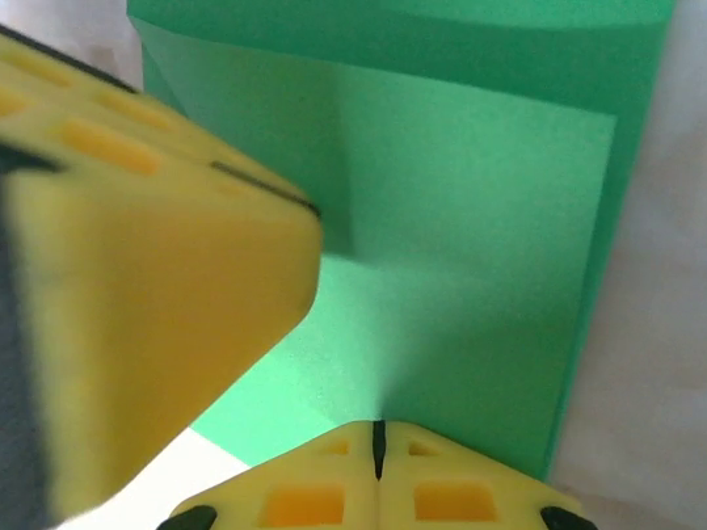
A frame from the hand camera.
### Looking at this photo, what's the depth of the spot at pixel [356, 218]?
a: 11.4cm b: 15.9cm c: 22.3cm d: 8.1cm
d

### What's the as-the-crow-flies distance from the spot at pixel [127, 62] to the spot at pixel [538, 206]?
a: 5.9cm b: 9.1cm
b

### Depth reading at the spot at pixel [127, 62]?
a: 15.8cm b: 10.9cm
b

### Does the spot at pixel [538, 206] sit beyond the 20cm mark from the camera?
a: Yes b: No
b

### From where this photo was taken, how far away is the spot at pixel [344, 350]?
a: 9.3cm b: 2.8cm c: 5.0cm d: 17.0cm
a

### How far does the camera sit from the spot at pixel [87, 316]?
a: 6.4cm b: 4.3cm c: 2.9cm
b

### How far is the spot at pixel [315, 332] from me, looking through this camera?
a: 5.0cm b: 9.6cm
b

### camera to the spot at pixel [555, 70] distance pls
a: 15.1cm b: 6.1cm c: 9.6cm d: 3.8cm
b

